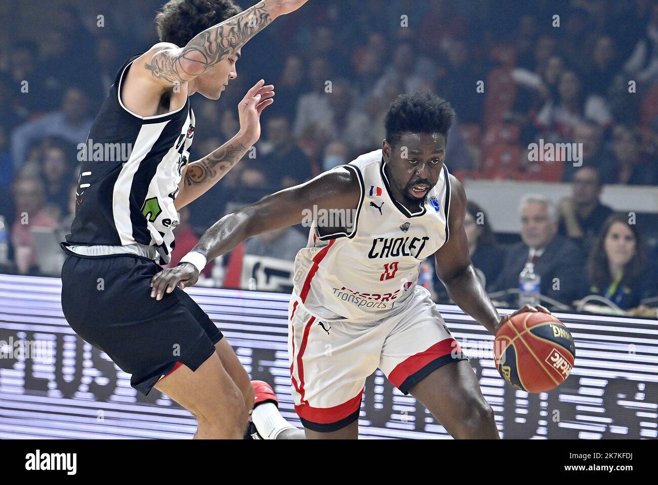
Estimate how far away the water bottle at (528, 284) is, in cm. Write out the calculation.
Edges: (529, 261), (529, 305)
Actual size ≈ 28.5 cm
Size in the image = 305 − 261 = 44 px
Focal length ≈ 740 px
Distance = focal length × actual size ÷ size in the image = 740 × 28.5 ÷ 44 = 479.3 cm
